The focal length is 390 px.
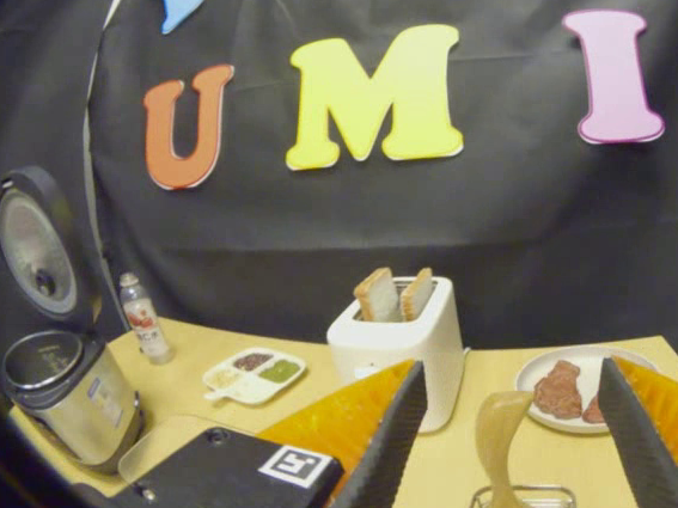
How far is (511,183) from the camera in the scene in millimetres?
612

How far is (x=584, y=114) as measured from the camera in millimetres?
523

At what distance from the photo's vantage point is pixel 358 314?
497mm

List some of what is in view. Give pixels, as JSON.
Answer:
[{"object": "rice cooker", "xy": [72, 393]}, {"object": "small bottle", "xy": [142, 320]}, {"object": "wooden spoon", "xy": [495, 465]}]

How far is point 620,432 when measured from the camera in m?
0.092

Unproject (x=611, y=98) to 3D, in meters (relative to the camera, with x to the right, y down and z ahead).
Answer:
(0.451, -0.313, 0.487)

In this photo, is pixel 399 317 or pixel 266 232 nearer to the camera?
pixel 399 317

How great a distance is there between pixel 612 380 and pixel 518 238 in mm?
571

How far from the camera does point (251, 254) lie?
2.788ft

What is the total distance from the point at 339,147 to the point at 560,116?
43.2cm

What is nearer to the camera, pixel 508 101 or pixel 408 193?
pixel 508 101

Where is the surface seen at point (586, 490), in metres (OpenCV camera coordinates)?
(0.200, 0.281, 0.255)

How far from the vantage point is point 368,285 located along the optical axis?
492mm

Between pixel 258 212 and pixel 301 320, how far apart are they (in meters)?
0.278

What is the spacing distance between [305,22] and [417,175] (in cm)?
48.2

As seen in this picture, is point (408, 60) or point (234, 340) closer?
point (408, 60)

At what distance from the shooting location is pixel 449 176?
66.2cm

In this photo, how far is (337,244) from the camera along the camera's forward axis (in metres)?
0.782
